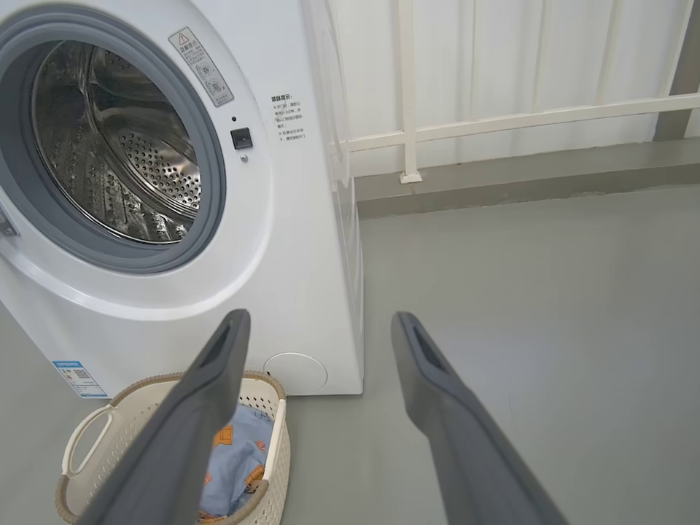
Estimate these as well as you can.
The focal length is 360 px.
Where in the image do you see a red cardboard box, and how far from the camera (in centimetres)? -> There isn't a red cardboard box in this view.
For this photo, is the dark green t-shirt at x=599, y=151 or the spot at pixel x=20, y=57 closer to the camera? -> I'd need a view that shows the dark green t-shirt, and this one doesn't.
